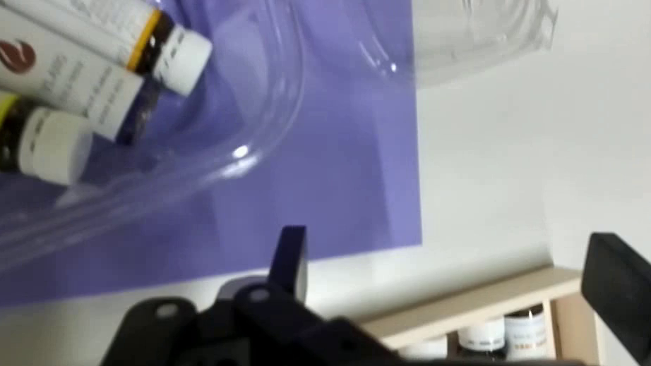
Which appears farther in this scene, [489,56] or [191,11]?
[489,56]

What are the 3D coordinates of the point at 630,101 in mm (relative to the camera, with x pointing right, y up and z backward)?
(183, 49, -302)

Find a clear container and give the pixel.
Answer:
[275,122]

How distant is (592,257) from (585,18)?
0.191 m

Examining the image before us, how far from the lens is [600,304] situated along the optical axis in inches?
5.77

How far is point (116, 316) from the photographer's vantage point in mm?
195

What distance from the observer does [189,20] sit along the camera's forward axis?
0.664ft

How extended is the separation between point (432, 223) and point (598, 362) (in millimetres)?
105

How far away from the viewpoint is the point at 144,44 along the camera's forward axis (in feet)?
0.562

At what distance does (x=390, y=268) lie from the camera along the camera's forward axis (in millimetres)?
239

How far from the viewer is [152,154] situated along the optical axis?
0.199m

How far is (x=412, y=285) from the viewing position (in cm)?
24.3

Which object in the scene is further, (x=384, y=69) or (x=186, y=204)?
(x=384, y=69)

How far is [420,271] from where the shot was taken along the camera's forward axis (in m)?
0.245

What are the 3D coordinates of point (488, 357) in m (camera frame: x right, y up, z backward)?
(0.074, -0.079, -0.231)

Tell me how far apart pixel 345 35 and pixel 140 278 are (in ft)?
0.434

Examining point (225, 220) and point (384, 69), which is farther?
point (384, 69)

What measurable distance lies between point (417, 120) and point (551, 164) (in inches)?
3.47
